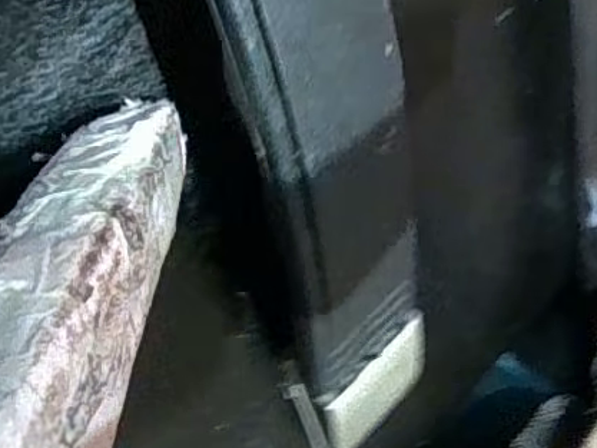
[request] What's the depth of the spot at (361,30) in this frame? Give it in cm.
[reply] Estimated at 13.6 cm.
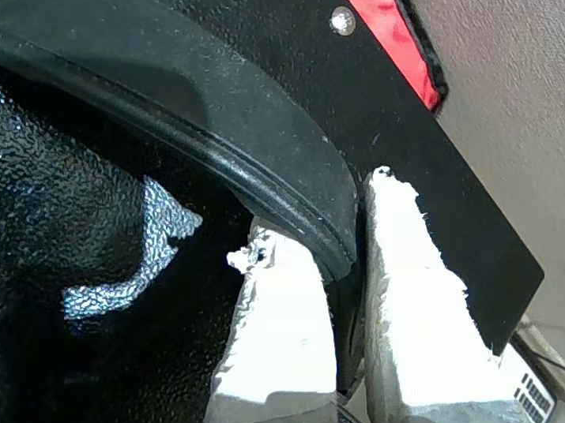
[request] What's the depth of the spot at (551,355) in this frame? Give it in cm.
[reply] Estimated at 61.4 cm.
